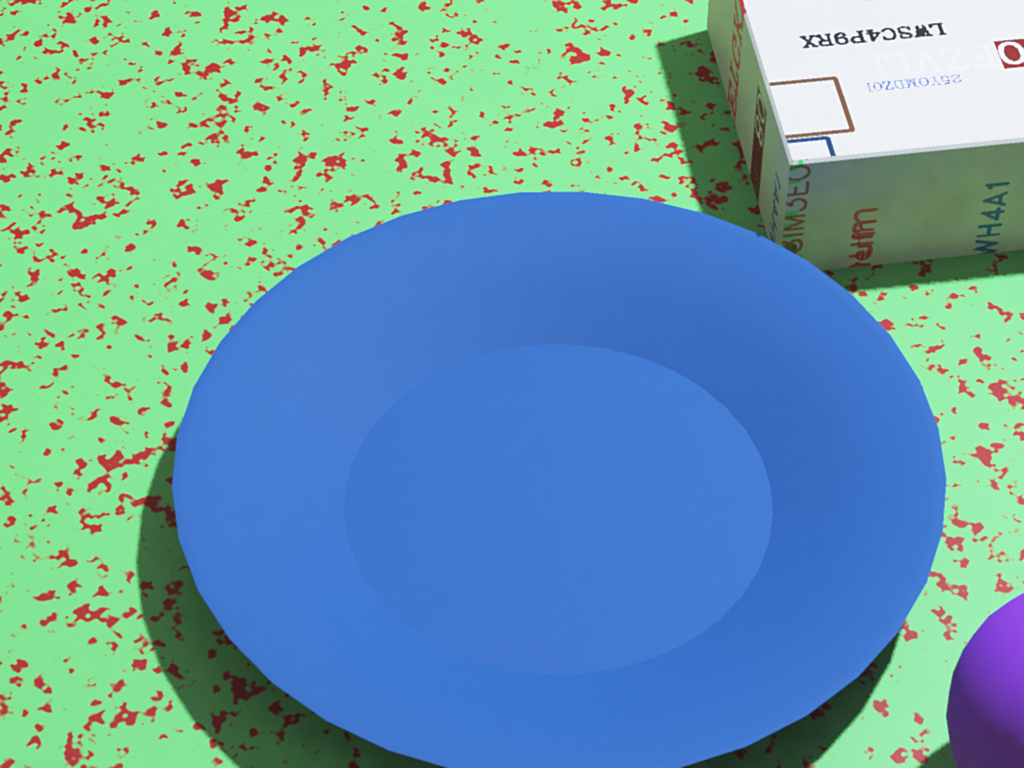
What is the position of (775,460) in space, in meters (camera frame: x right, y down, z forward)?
(0.061, 0.018, 0.620)

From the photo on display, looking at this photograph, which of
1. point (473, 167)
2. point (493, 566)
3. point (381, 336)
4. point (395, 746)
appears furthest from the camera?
point (473, 167)

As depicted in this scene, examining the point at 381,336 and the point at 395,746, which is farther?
the point at 381,336

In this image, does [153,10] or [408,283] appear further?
[153,10]

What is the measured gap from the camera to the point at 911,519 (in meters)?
0.593

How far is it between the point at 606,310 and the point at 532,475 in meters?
0.053

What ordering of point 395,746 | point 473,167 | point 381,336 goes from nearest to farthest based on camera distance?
point 395,746
point 381,336
point 473,167

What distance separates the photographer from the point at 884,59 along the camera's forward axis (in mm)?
664

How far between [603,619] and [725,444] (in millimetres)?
59

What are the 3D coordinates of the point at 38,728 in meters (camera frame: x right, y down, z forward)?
(-0.103, 0.075, 0.577)

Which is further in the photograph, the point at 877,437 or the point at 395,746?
the point at 877,437

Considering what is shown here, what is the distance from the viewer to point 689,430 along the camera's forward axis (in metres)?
0.628

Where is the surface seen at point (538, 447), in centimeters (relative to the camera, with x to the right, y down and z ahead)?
(0.6, 1.5, 62.5)

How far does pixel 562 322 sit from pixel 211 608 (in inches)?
4.91

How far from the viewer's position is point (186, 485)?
23.54 inches

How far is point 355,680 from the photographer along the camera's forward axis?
56.7 centimetres

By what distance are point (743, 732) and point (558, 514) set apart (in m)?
0.082

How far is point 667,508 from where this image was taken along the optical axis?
61.2 centimetres

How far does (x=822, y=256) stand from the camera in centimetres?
66.5

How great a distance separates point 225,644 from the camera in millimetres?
592

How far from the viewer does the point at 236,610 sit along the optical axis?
575mm

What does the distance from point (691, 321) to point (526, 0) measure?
0.455 ft

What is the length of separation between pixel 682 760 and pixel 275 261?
191mm
